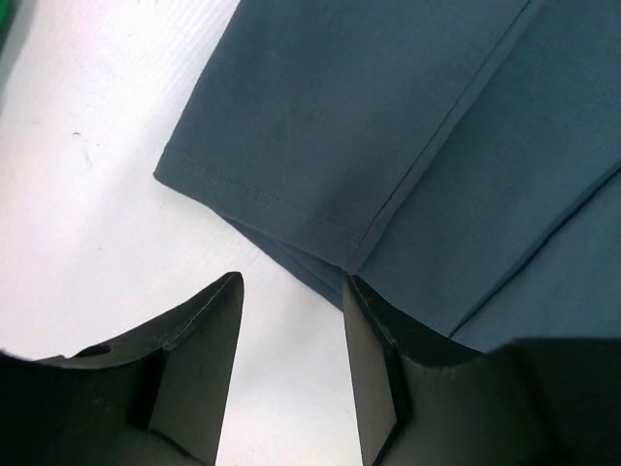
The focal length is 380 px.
(1) How far is point <46, 68> from where the picture was taken?
Solution: Approximately 22.3cm.
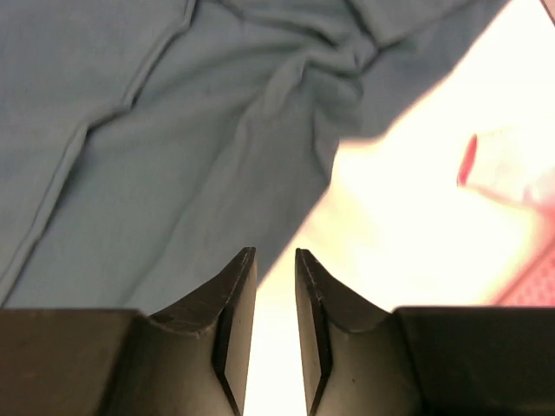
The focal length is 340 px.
(2) How far is point <326, 230> from where the picture was taken?
Solution: Approximately 26.6cm.
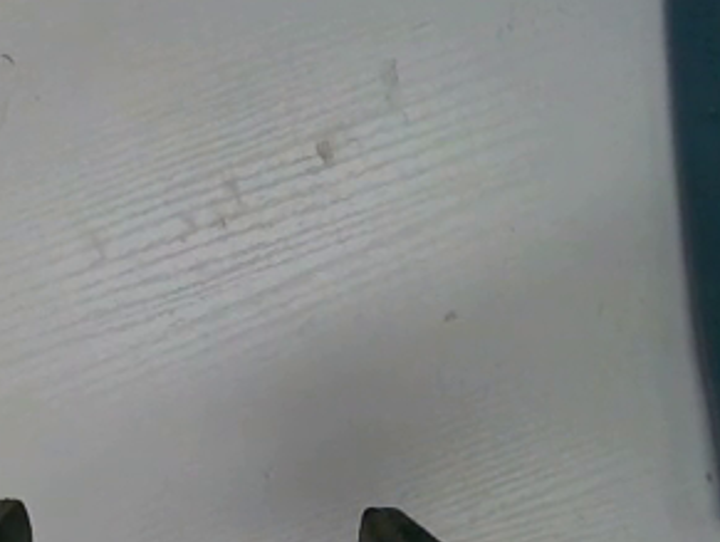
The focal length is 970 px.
(3) How far is point <265, 134> from where the picture was taken?
Solution: Approximately 30.3cm.
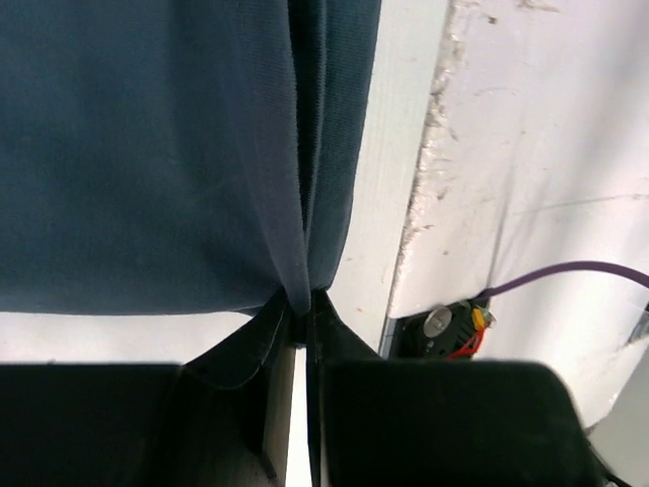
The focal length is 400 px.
(4) How far is point <371, 159> from where the picture was taken?
Solution: Approximately 23.8cm.
